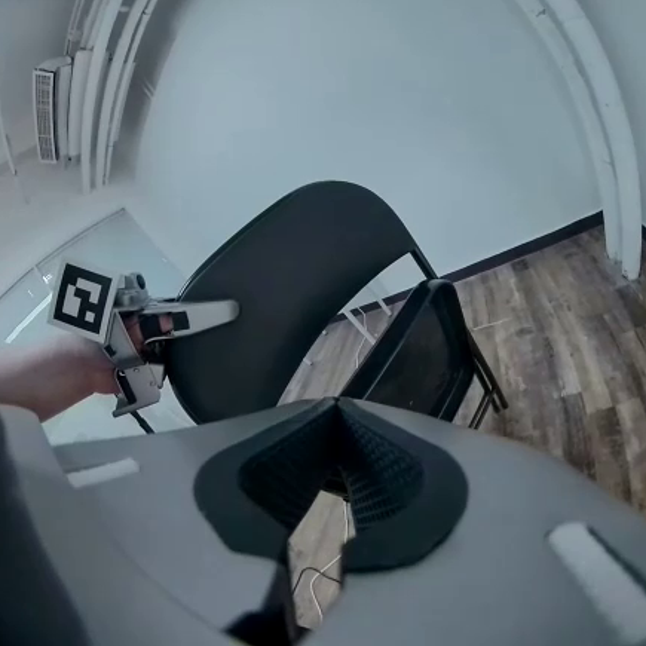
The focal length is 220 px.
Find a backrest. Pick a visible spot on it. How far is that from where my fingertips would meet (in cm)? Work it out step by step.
Where the fingertips would meet: at (328, 397), depth ≈ 10.7 cm
Backrest: at (309, 253), depth ≈ 30.2 cm
Ahead = object depth − fingertip depth = 30.2 − 10.7 = 19.5 cm
Right of the fingertips ≈ -3.7 cm
Down from the fingertips ≈ -10.6 cm
Total distance = √(ahead² + right² + down²) = √(19.5² + (-3.7)² + (-10.6)²) = 22.5 cm
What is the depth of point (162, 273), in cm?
198.3
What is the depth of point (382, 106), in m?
0.972
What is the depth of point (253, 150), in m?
1.353
